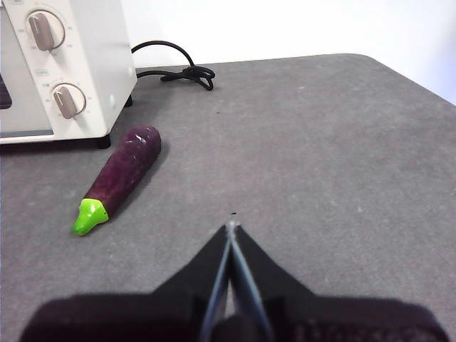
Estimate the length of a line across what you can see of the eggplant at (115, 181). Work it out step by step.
True span ≈ 3.6 cm
Edge pixels: (100, 171), (130, 191)
Span in the image = √((130 - 100)² + (191 - 171)²) = 36 px
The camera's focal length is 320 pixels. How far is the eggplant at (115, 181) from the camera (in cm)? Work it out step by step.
Depth = focal length × true span / span in the image = 320 × 3.6 / 36 = 32.0 cm
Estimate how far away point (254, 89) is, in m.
0.604
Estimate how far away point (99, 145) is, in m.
0.425
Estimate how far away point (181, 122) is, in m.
0.492
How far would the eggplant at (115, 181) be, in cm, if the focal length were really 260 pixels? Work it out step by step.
Depth = focal length × true span / span in the image = 260 × 3.6 / 36 = 26.0 cm
